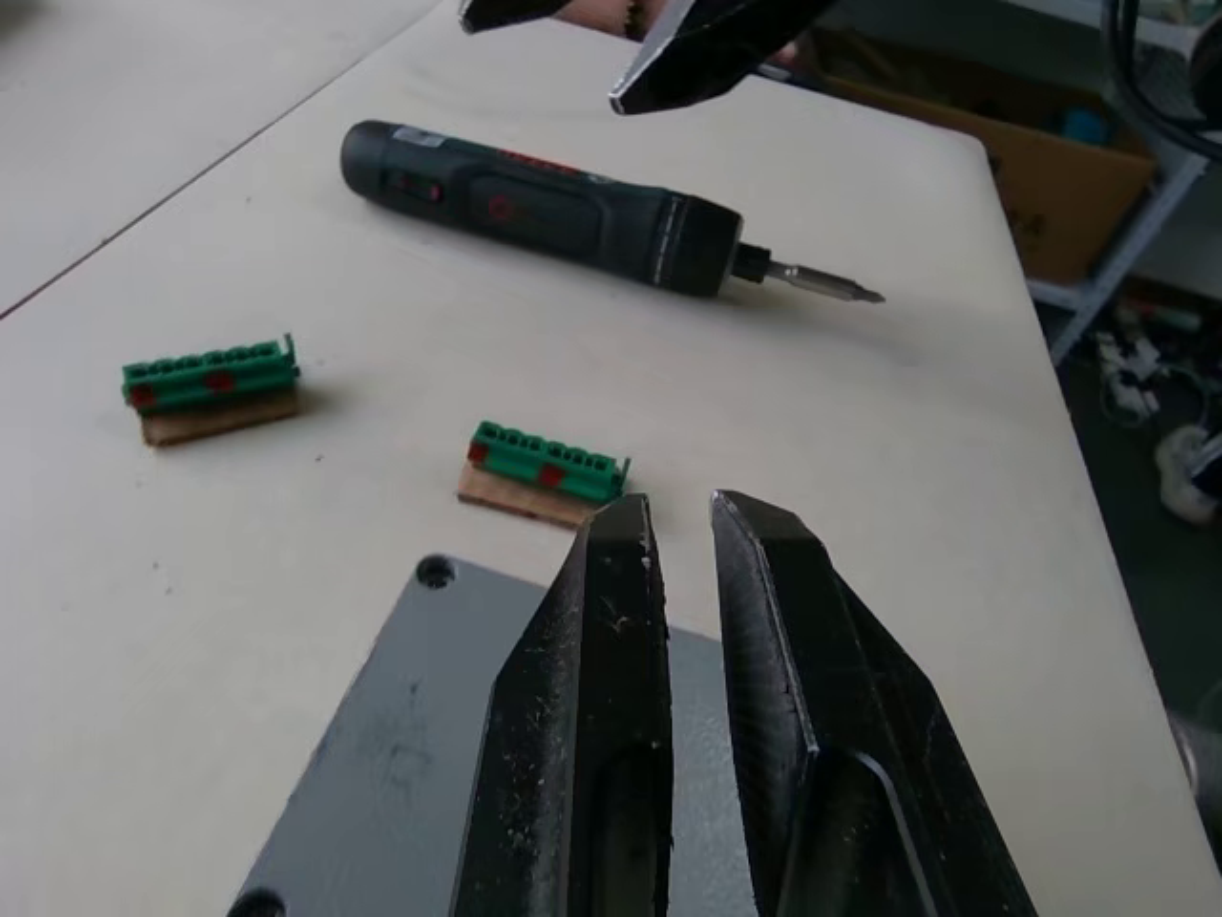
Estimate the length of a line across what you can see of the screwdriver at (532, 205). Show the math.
True size ~ 23.3 cm
Edge pixels: (339, 157), (871, 290)
Apparent size = sqrt((871 - 339)**2 + (290 - 157)**2) = 548 px
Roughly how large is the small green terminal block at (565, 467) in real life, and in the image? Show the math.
True size ~ 4.8 cm
Edge pixels: (470, 442), (623, 483)
Apparent size = sqrt((623 - 470)**2 + (483 - 442)**2) = 158 px
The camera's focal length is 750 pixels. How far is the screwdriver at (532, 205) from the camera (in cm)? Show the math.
Depth = focal length * true size / apparent size = 750 * 23.3 / 548 = 31.9 cm
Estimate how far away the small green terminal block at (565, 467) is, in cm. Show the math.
Depth = focal length * true size / apparent size = 750 * 4.8 / 158 = 22.8 cm
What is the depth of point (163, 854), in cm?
15.3
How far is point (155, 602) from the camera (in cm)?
19.1
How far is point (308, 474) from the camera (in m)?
0.227
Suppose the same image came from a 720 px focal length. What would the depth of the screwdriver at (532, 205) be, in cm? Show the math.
Depth = focal length * true size / apparent size = 720 * 23.3 / 548 = 30.6 cm
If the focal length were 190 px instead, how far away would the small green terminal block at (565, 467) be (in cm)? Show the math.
Depth = focal length * true size / apparent size = 190 * 4.8 / 158 = 5.8 cm
